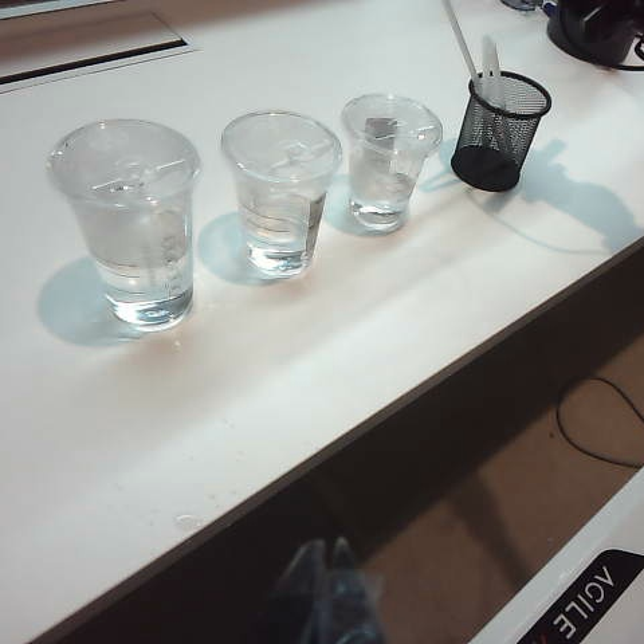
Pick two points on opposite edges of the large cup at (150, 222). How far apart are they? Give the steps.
Real size ≈ 15.7 cm
Edge pixels: (104, 121), (188, 307)
Size in pixels = √((188 − 104)² + (307 − 121)²) = 204 px
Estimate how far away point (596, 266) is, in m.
0.657
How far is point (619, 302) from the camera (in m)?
1.648
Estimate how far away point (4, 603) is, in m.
0.367
